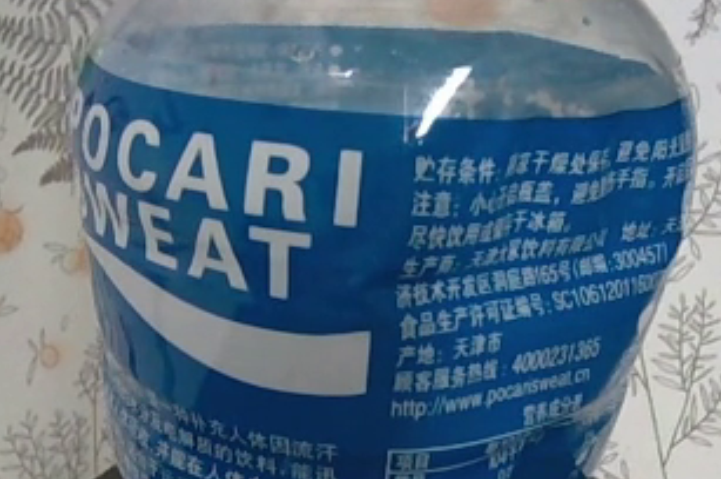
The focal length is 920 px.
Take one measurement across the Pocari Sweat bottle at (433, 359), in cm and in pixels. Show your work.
Actual size ≈ 5.3 cm
Edge pixels: (106, 359), (630, 359)
Size in the image = 630 - 106 = 524 px
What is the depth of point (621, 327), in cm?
8.8
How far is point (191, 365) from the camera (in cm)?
8.3
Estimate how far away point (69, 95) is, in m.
0.379
